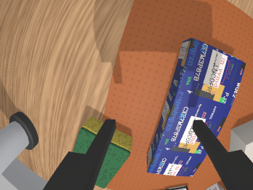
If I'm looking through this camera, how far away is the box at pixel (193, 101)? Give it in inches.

About 5.0 inches

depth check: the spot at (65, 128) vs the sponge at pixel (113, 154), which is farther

The spot at (65, 128)

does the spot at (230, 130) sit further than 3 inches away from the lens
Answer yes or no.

Yes

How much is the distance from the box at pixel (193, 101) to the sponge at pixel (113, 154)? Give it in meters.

About 0.120 meters

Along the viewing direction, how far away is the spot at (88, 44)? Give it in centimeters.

About 16.4 centimeters

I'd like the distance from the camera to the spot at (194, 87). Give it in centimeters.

About 12.3 centimeters

